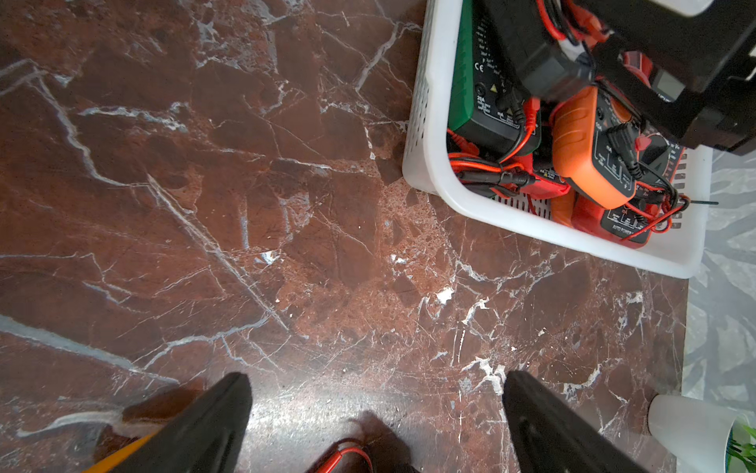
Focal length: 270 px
> Could the fingertips reach the marble at [221, 235] only by traveling more than 72 mm in a straight line?
yes
> Down or up: in the picture, where is the basket at [426, 146] compared with the marble at [221, 235]?
up
> Which direction, right or left, would a robot push the basket at [426, 146] to get it to the marble at [221, 235]?
left
